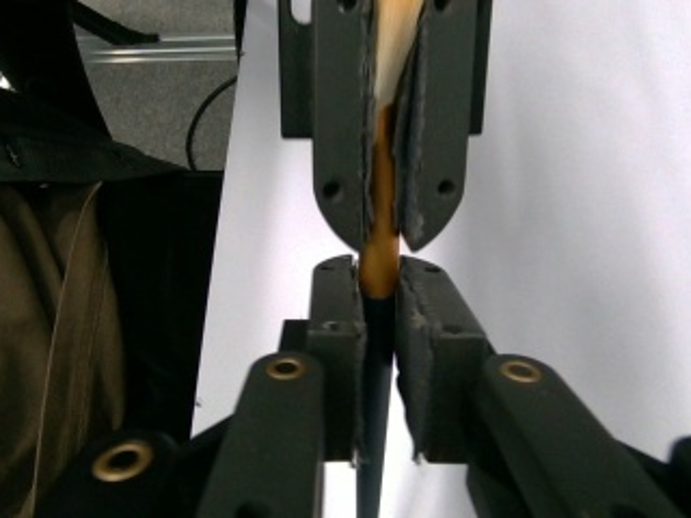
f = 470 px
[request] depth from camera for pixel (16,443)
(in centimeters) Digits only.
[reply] 25.1
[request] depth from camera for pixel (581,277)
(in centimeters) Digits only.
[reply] 21.5
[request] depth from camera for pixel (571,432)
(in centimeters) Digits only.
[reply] 5.5
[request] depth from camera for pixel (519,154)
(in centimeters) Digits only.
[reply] 24.2
